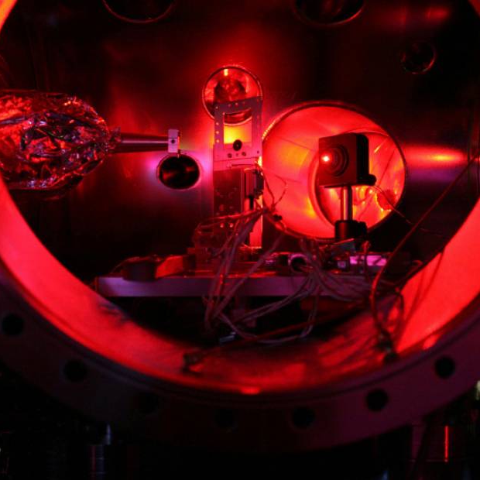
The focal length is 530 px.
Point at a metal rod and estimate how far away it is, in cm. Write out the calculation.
Position in the image: (141, 143)
Endpoints: (116, 145), (168, 142)
Span in the image = sqrt((168 - 116)^2 + (145 - 142)^2) = 52 px
Actual span ≈ 5.2 cm
Distance from the camera = focal length * actual span / span in the image = 530 * 5.2 / 52 = 53.0 cm
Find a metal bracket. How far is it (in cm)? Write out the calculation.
Position in the image: (236, 148)
Endpoints: (228, 168), (246, 99)
Span in the image = sqrt((246 - 228)^2 + (168 - 99)^2) = 71 px
Actual span ≈ 7.0 cm
Distance from the camera = focal length * actual span / span in the image = 530 * 7.0 / 71 = 52.3 cm
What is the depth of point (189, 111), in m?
0.549
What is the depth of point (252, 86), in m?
0.549
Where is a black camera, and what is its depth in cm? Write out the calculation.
Position in the image: (344, 161)
Endpoints: (318, 166), (368, 156)
Span in the image = sqrt((368 - 318)^2 + (166 - 156)^2) = 51 px
Actual span ≈ 5.0 cm
Distance from the camera = focal length * actual span / span in the image = 530 * 5.0 / 51 = 52.0 cm
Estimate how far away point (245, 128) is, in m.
0.529
